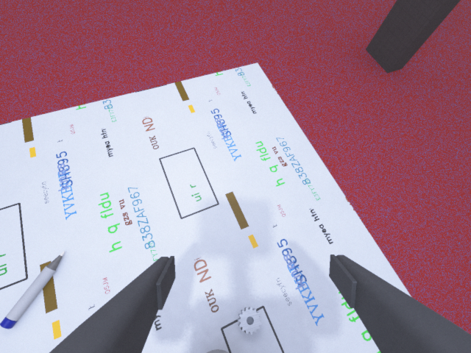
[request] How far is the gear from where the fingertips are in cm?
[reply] 21 centimetres
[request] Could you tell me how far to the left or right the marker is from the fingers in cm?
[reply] left: 26 centimetres
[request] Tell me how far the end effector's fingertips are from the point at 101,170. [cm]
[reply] 34 centimetres
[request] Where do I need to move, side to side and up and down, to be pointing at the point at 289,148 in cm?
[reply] right: 9 centimetres / up: 5 centimetres
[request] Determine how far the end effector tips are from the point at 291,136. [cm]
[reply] 35 centimetres
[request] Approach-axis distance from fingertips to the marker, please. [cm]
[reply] 14 centimetres
